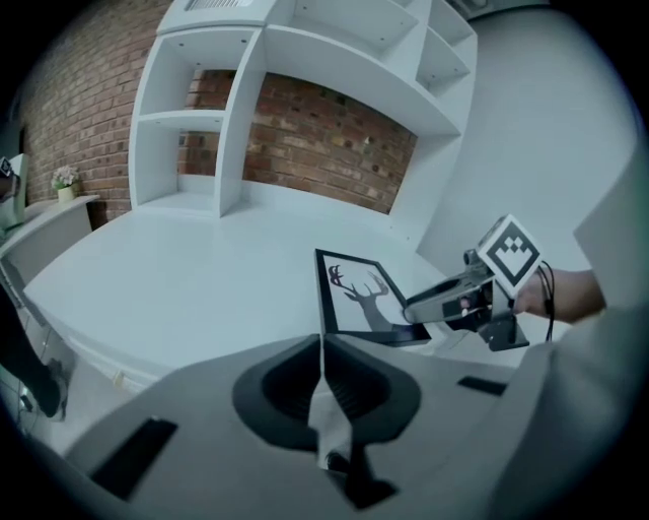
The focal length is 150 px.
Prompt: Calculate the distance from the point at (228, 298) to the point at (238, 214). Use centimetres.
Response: 31.7 cm.

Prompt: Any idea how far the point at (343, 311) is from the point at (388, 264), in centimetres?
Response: 25.1 cm.

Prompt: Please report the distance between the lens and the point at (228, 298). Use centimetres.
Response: 16.2 cm.

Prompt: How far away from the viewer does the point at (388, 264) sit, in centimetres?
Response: 38.1 cm.

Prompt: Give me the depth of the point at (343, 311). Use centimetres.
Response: 18.5 cm.

